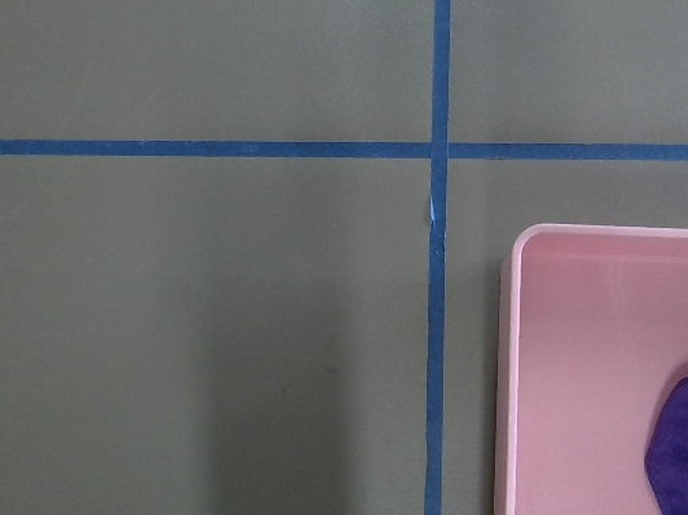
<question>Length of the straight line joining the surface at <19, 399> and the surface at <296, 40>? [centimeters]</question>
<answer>29.0 centimeters</answer>
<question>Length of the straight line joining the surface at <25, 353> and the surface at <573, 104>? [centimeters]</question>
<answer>38.1 centimeters</answer>
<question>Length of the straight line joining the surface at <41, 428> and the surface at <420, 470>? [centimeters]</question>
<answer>24.2 centimeters</answer>
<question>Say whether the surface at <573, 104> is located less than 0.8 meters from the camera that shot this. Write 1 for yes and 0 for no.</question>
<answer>1</answer>
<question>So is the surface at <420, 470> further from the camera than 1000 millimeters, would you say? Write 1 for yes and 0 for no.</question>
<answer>0</answer>
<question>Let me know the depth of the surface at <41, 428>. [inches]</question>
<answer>16.4 inches</answer>
